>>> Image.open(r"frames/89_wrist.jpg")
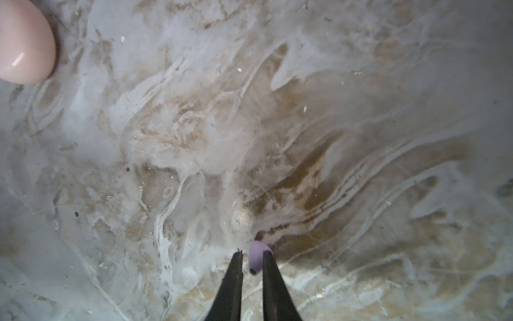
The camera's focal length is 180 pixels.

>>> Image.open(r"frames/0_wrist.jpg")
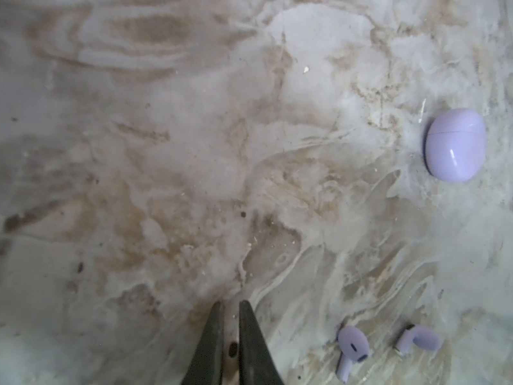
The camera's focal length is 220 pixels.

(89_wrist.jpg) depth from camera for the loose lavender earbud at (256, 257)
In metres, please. 0.108 m or so.
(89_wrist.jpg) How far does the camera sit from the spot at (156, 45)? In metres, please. Depth: 0.105 m.
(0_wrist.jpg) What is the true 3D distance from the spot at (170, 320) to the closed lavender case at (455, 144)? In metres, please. Around 0.202 m.
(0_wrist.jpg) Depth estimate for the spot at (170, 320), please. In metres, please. It's roughly 0.086 m from the lens.
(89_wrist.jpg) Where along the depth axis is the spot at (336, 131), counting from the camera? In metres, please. Roughly 0.092 m from the viewpoint.
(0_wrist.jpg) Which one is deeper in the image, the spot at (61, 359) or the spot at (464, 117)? The spot at (464, 117) is deeper.
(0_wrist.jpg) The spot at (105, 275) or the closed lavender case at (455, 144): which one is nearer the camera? The nearer one is the spot at (105, 275).
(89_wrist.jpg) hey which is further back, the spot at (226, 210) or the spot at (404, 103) The spot at (226, 210) is further.
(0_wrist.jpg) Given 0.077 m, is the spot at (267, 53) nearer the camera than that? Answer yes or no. no
